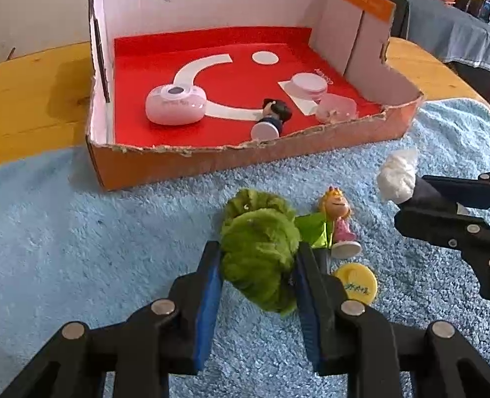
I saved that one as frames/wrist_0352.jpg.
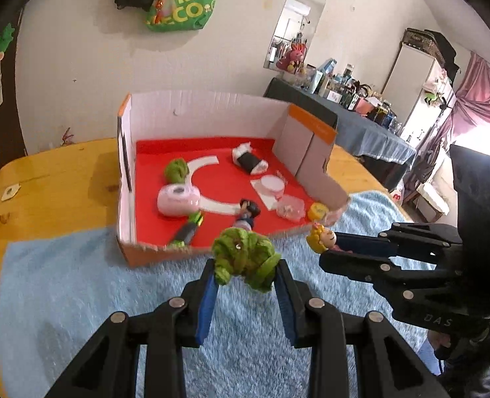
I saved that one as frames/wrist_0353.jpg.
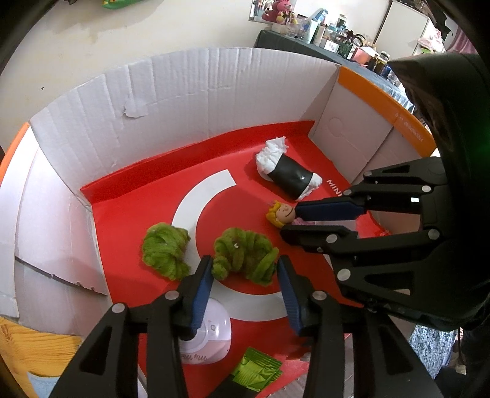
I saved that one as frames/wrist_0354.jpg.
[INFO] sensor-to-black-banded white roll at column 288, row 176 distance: 16.4 centimeters
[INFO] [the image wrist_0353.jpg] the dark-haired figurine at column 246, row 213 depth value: 23.5 centimeters
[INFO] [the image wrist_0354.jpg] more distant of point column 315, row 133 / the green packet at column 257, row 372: Point column 315, row 133
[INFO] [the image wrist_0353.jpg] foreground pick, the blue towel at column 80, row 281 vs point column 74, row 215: The blue towel at column 80, row 281
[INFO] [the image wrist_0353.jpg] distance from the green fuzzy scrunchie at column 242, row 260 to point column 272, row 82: 142.5 centimeters
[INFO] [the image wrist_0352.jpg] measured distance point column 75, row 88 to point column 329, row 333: 33.9 centimeters
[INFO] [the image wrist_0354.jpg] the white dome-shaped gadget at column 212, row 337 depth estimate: 8.7 centimeters
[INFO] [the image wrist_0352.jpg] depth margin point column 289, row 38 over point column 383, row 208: 14.7 centimeters
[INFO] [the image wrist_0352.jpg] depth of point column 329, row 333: 7.4 centimeters
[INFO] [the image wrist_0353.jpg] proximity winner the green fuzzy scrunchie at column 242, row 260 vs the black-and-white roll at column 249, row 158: The green fuzzy scrunchie
